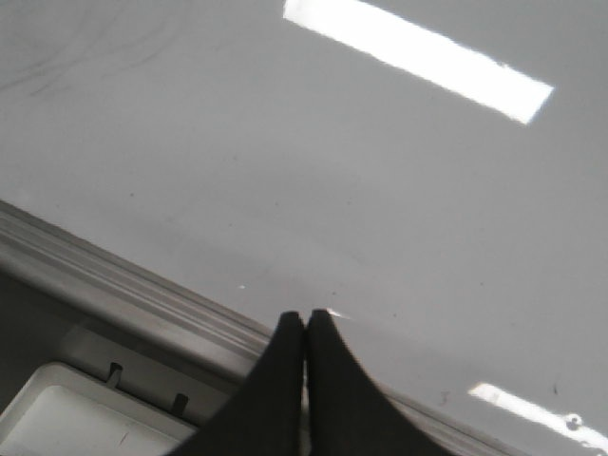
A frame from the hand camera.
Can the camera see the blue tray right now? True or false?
False
